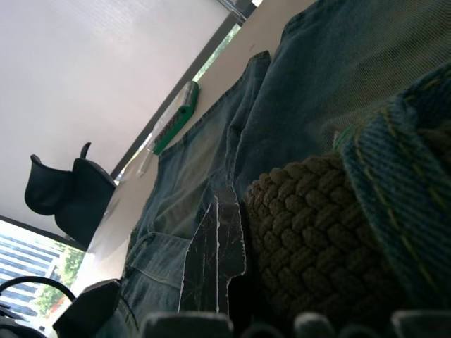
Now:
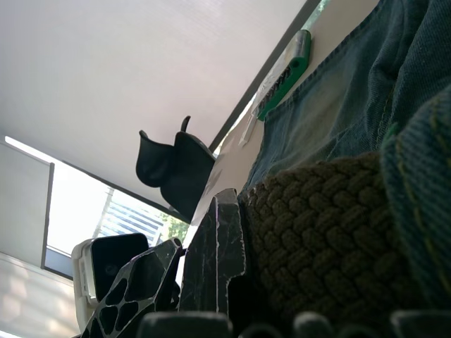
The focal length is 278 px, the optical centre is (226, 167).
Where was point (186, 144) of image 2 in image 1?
[85, 170]
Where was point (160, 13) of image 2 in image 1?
[60, 38]
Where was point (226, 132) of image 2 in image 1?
[127, 161]
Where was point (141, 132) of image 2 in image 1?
[33, 156]
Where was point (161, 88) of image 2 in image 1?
[59, 111]
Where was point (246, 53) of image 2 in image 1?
[149, 86]
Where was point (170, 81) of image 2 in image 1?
[70, 105]
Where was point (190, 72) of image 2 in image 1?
[92, 99]
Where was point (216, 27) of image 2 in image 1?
[120, 60]
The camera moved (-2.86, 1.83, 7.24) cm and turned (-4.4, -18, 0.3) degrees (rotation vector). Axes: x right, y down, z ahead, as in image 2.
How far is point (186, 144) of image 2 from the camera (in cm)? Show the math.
Match in image 1: (85, 170)
Lens distortion: small
With the camera's turn undone = (85, 170) rotated by (4.4, 18, -0.3) degrees = (182, 150)
Disparity in y = 150 - 144 = 6 px, too small to triangulate
Depth by eye: about 108.3 cm
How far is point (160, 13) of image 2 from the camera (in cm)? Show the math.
Match in image 1: (60, 38)
Lens distortion: small
With the camera's turn undone = (60, 38) rotated by (4.4, 18, -0.3) degrees = (158, 30)
Disparity in y = 30 - 13 = 17 px
Pixels from centre = 30 - 167 = -137 px
Depth = (focal length * move down - pixels from centre * move ahead) / disparity = (278 * 1.83 - (-137) * 7.24) / 17 = (508.74 - (-991.88)) / 17 = 1500.62 / 17 = 88.3 cm
